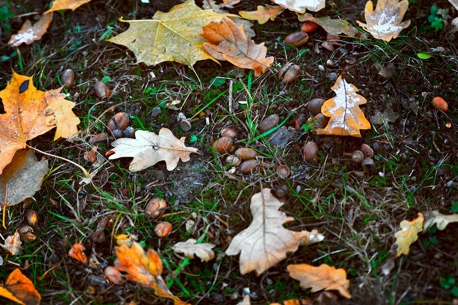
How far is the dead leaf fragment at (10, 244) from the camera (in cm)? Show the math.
Edges: (1, 245), (17, 230)
Physical size: about 2.4 cm
Size in pixels = sqrt((17 - 1)^2 + (245 - 230)^2) = 22 px
Focal length: about 710 px
Depth = focal length * physical size / size in pixels = 710 * 2.4 / 22 = 77.5 cm
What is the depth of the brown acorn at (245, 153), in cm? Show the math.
Edges: (234, 153), (257, 154)
Physical size: about 2.5 cm
Size in pixels = sqrt((257 - 234)^2 + (154 - 153)^2) = 23 px
Depth = focal length * physical size / size in pixels = 710 * 2.5 / 23 = 77.2 cm
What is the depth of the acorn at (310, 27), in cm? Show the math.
Edges: (301, 26), (318, 26)
Physical size: about 2.1 cm
Size in pixels = 318 - 301 = 17 px
Depth = focal length * physical size / size in pixels = 710 * 2.1 / 17 = 87.7 cm
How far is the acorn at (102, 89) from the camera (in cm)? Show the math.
Edges: (101, 80), (101, 98)
Physical size: about 2.1 cm
Size in pixels = 98 - 80 = 18 px
Depth = focal length * physical size / size in pixels = 710 * 2.1 / 18 = 82.8 cm
